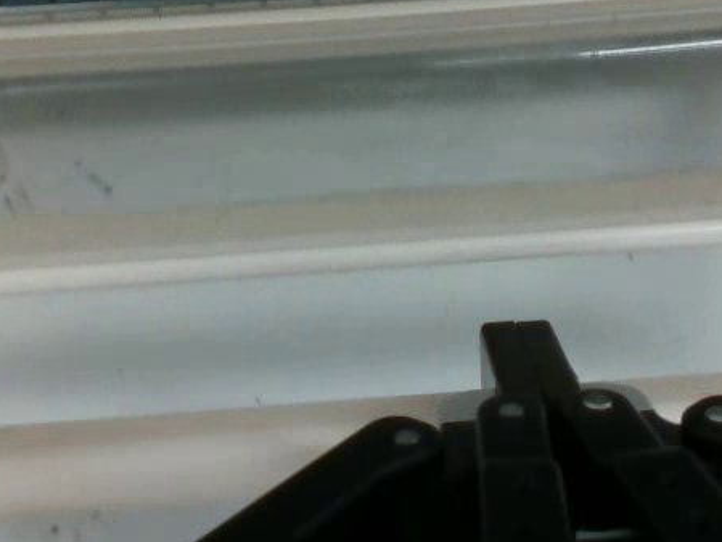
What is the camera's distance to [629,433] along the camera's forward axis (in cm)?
13.6

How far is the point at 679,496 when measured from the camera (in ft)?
0.373

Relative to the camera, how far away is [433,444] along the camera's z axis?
0.138m

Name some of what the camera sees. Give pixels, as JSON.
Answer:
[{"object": "door glass", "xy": [372, 121]}, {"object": "handle bar", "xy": [177, 435]}]

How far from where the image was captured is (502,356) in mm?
172

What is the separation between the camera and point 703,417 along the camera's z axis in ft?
0.468
